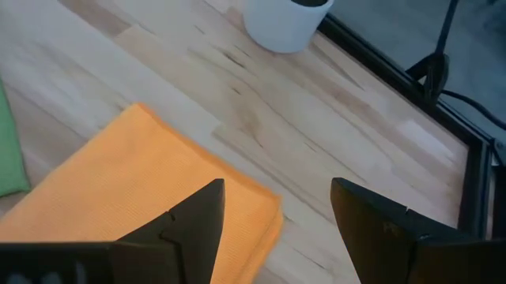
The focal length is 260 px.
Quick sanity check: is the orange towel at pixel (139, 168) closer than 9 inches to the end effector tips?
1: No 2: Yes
2
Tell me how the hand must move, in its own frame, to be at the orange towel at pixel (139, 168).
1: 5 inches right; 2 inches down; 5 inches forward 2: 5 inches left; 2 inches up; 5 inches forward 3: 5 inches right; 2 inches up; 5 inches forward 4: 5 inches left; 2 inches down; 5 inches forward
4
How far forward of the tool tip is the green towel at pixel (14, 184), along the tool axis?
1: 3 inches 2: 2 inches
1
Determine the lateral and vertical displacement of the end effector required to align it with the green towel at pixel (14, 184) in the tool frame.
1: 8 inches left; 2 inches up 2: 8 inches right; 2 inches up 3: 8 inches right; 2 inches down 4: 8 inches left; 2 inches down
4
